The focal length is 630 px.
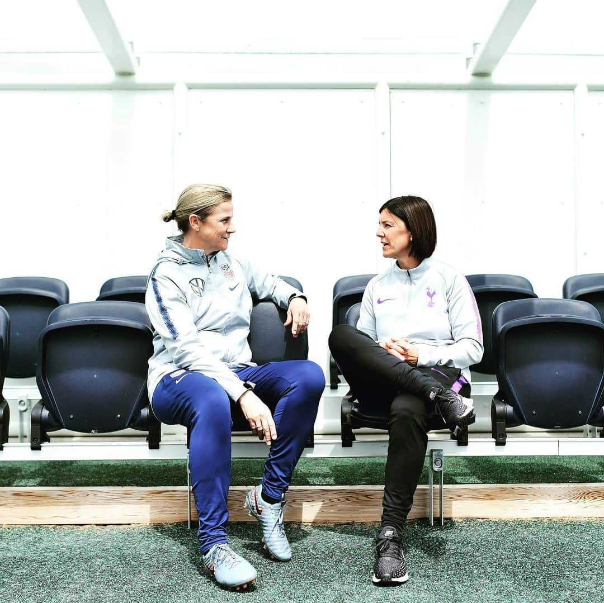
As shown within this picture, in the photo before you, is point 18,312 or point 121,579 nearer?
point 121,579

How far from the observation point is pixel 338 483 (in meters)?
2.73

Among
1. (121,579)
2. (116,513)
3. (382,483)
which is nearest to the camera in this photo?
(121,579)

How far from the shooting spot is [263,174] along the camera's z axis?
4031 mm

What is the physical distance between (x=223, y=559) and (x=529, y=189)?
127 inches

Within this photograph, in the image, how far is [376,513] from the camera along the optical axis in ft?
7.30

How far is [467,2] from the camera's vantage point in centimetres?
414

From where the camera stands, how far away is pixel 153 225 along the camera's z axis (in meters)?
4.04

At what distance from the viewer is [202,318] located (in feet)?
7.21

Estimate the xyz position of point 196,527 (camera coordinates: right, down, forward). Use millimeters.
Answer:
(-368, 790, 2199)

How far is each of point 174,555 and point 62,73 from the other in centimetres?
326

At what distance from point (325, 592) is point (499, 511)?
82 cm

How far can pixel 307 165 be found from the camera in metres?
4.04

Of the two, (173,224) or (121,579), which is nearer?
(121,579)

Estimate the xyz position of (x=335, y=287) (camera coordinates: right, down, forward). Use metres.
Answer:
(0.18, -0.08, 3.45)

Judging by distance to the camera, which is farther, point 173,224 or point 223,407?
point 173,224

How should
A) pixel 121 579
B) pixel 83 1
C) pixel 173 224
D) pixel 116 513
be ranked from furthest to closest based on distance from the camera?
pixel 173 224, pixel 83 1, pixel 116 513, pixel 121 579

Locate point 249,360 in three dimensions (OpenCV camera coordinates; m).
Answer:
(-0.19, 0.21, 2.29)

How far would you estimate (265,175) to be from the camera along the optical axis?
403 cm

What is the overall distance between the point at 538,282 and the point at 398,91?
1531 mm

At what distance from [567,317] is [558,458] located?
1.18 m

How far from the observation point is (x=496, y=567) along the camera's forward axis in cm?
185

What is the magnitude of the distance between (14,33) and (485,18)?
3.08 metres
